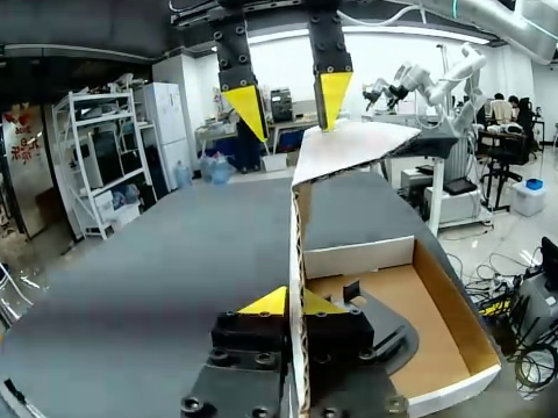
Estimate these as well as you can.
Operator: Q: distance between pixel (151, 142) and pixel (148, 195) in centimeters?
Robot: 101 centimetres
Operator: Pixel (269, 65) or pixel (383, 179), farther from camera?
Robot: pixel (269, 65)
Operator: Between pixel (130, 78) and pixel (383, 179), how far is it in centimeters?
Robot: 398 centimetres
Operator: How far apart are pixel (176, 300) and pixel (257, 383) in real space, point to point in centimeters?
Robot: 26 centimetres
Operator: Camera-to-pixel (151, 142) range in centimeters?
Robot: 359 centimetres
Operator: How much deeper does pixel (148, 195) sit in the image than pixel (176, 300) in centimeters?
Robot: 293 centimetres
